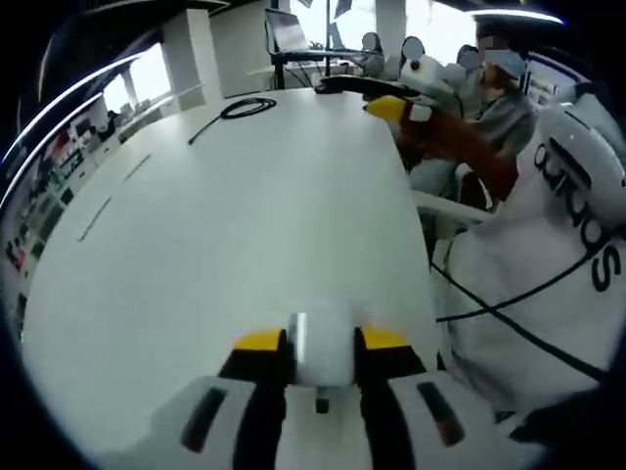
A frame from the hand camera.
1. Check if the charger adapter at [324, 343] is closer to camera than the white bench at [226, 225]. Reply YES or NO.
YES
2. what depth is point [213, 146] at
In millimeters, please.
331 mm
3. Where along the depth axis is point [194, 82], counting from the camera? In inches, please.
109.4 in
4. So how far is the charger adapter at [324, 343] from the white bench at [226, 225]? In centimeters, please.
15.7 cm
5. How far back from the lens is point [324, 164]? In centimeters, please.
25.2 cm
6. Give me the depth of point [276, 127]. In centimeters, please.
35.1 cm
